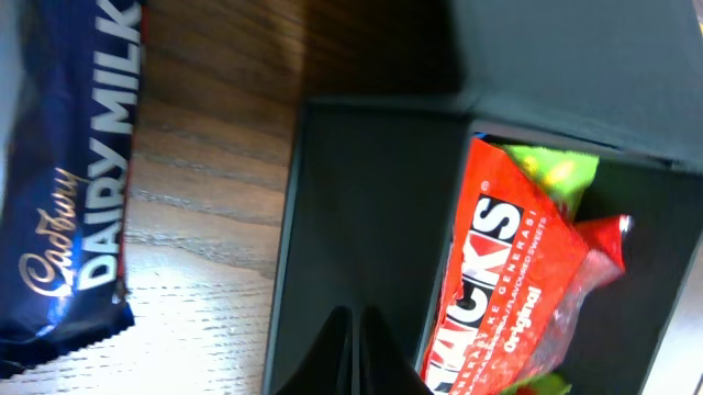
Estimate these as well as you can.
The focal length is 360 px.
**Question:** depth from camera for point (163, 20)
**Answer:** around 107mm

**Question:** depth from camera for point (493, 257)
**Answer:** around 137mm

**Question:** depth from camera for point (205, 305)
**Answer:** around 139mm

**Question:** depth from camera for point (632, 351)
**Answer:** around 206mm

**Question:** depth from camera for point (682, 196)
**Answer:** around 190mm

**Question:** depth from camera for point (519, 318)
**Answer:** around 149mm

